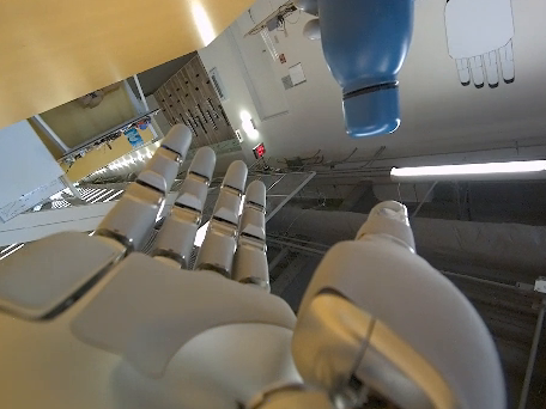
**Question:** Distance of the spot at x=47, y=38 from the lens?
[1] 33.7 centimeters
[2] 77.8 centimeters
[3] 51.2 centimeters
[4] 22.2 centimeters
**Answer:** [2] 77.8 centimeters

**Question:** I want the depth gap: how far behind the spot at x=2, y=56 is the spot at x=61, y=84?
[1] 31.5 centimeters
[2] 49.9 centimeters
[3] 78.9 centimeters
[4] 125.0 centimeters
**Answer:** [2] 49.9 centimeters

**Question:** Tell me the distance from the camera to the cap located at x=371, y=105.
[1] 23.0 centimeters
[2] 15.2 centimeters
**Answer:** [1] 23.0 centimeters

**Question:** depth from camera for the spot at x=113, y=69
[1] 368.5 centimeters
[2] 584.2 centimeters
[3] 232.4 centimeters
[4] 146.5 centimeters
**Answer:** [4] 146.5 centimeters

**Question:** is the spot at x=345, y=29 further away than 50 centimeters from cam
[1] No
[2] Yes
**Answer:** [1] No

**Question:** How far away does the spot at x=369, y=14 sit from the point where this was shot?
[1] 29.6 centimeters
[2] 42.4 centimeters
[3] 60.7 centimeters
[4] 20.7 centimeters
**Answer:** [4] 20.7 centimeters

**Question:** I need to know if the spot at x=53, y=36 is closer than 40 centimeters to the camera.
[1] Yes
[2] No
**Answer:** [2] No

